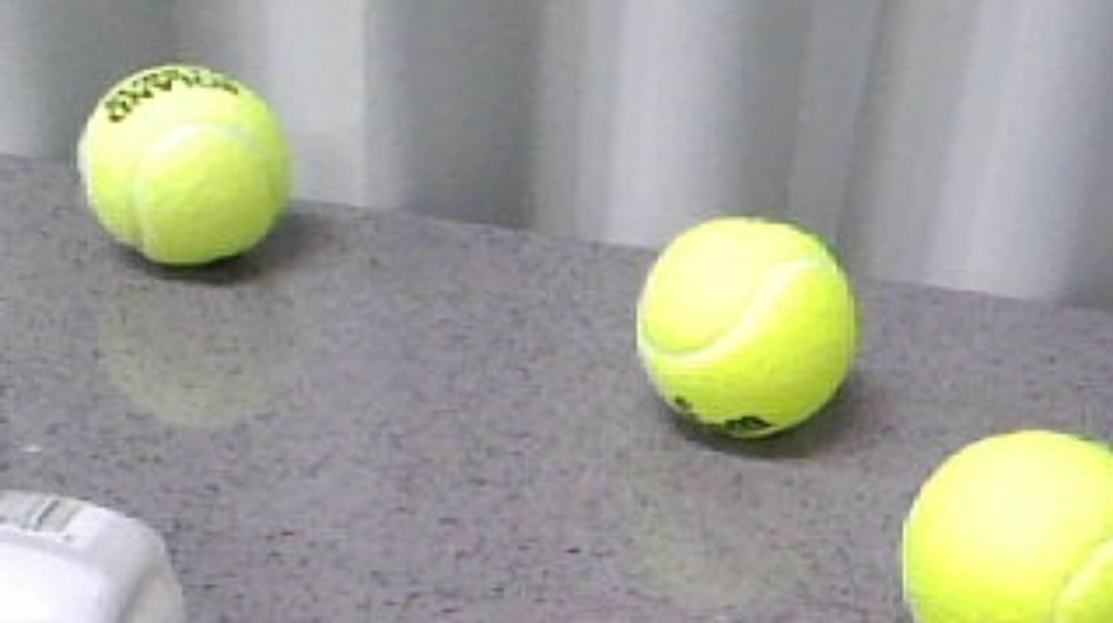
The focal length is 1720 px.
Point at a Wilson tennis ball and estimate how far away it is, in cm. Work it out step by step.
Position in the image: (743, 299)
Endpoints: (638, 327), (855, 327)
Apparent size = 855 - 638 = 217 px
Actual size ≈ 6.6 cm
Distance from the camera = focal length × actual size / apparent size = 1720 × 6.6 / 217 = 52.3 cm
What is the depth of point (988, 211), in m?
0.644
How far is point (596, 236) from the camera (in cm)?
67.5
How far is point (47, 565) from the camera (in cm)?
33.4
